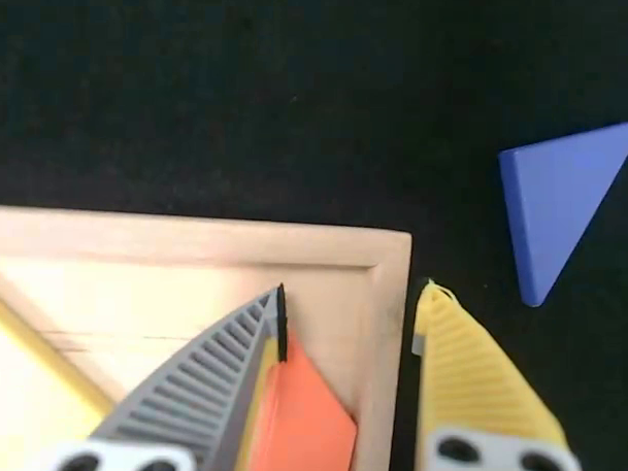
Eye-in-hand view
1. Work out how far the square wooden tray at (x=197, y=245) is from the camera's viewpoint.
around 4.7 inches
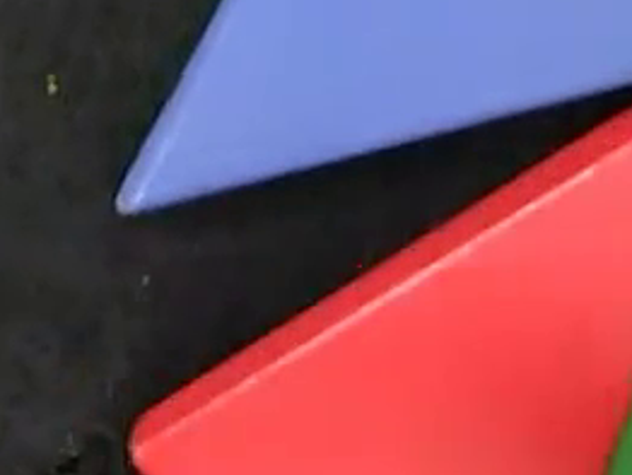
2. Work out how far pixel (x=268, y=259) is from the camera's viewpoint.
around 4.6 inches
